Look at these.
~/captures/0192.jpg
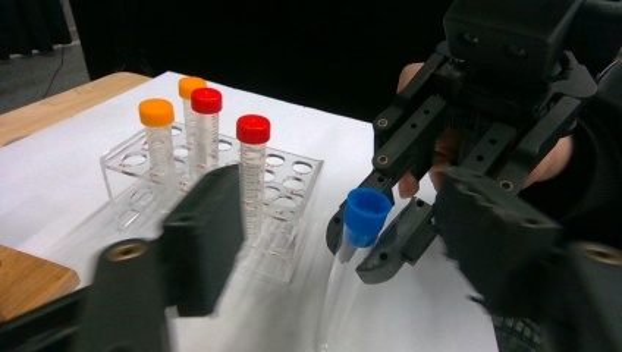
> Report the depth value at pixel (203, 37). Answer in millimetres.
1155
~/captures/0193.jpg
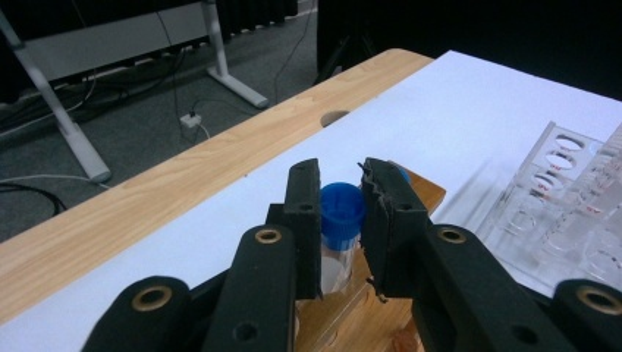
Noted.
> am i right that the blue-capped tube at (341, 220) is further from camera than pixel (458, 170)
no
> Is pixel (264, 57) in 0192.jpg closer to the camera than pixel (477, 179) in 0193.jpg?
no
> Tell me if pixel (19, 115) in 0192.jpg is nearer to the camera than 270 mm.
no
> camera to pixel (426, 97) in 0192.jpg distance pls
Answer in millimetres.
170
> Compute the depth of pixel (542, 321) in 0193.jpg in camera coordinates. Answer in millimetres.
47
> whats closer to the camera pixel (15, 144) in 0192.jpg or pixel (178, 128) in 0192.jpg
pixel (178, 128) in 0192.jpg
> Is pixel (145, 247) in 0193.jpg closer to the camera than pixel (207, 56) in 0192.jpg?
yes
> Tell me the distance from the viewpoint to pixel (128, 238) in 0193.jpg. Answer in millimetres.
262
